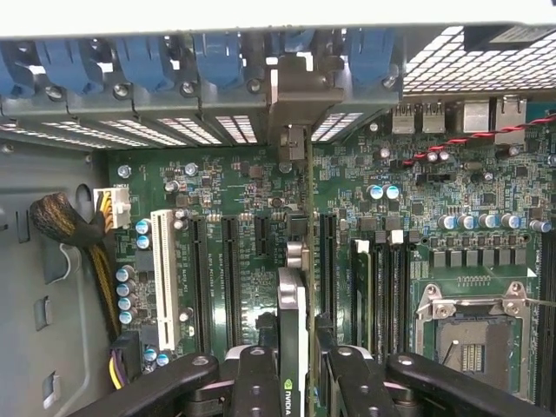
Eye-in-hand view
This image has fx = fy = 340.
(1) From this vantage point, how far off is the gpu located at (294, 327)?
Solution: 5.2 inches
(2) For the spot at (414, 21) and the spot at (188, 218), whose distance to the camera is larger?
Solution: the spot at (188, 218)
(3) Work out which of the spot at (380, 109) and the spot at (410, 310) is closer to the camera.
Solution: the spot at (380, 109)
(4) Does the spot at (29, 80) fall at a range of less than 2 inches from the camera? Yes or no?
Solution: no
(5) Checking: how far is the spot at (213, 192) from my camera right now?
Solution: 8.4 inches
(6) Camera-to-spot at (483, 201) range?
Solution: 8.5 inches
